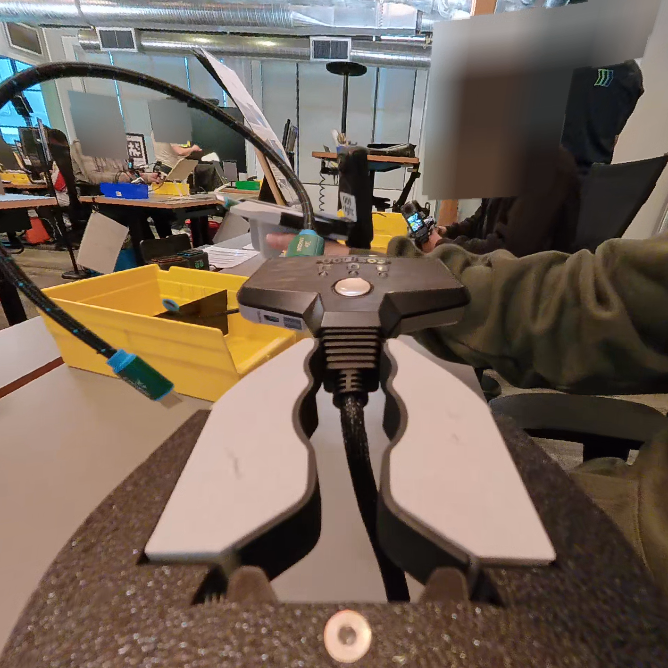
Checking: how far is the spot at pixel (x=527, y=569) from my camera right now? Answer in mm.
Around 55 millimetres
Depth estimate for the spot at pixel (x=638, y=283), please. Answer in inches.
Around 15.0 inches
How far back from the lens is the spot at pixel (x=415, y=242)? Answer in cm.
Around 121.9 centimetres
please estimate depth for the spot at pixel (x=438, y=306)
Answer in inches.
Around 6.2 inches
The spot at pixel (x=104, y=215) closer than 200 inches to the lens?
Yep
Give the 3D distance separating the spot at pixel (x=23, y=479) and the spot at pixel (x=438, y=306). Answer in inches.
Around 15.2 inches
